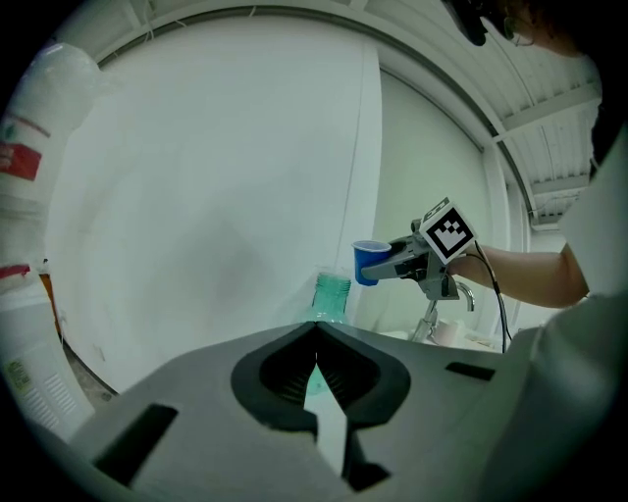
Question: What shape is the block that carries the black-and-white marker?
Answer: The block is shaped like a cube.

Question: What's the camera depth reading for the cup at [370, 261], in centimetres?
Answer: about 25.1 centimeters

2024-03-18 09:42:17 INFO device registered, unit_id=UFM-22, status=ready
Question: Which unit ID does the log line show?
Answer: The log line shows the unit ID UFM-22.

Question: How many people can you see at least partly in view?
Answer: One person

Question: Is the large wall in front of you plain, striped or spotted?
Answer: Plain

